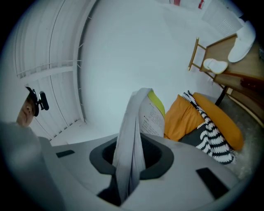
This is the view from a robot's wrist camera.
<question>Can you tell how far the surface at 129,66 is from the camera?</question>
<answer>74.3 centimeters</answer>
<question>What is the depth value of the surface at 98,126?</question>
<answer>157.8 centimeters</answer>
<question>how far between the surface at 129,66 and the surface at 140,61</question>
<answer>16.7 centimeters</answer>
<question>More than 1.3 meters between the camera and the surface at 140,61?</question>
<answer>no</answer>
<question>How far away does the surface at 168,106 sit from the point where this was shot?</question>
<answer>78.8 centimeters</answer>
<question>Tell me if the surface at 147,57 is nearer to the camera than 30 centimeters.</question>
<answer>no</answer>
